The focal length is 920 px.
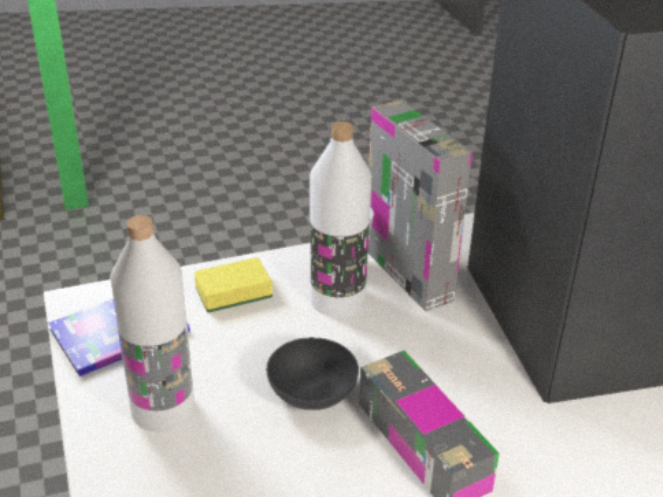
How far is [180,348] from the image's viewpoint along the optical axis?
3.822 feet

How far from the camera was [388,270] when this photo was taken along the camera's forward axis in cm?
150.7

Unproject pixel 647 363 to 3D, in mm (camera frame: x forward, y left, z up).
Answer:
(1279, -435, -158)

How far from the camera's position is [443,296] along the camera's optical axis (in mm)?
1437

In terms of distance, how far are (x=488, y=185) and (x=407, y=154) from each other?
139 millimetres

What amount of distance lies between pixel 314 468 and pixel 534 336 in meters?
0.360

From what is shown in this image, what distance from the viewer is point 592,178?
1.068 meters

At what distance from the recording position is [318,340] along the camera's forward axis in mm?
1317

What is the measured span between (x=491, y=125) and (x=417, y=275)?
258 mm

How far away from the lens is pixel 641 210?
1109mm

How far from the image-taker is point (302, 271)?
1.513 metres

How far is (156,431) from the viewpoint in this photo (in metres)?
1.227

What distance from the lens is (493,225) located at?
1386mm

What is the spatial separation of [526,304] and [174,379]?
0.500 metres

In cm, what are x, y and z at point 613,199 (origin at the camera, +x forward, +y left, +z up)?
(108.9, -33.2, 5.8)

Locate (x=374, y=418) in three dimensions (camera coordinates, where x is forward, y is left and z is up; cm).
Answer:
(123.9, -5.8, -22.8)
